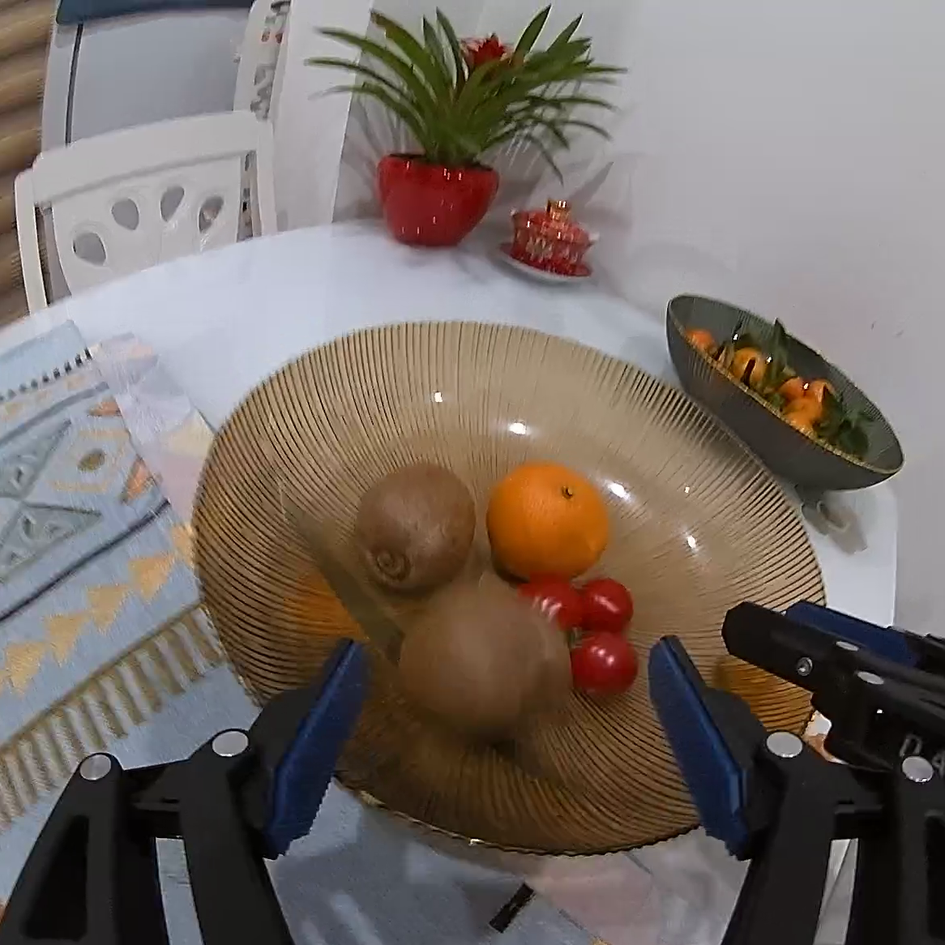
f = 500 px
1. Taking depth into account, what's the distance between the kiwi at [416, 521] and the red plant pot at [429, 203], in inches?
18.8 in
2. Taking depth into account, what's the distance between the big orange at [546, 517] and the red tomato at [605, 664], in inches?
2.7 in
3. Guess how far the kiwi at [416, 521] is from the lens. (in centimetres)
20.3 cm
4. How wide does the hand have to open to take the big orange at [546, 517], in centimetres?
5.7 cm
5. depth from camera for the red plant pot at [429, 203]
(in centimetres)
49.8 cm
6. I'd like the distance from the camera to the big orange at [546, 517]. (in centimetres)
21.7 cm
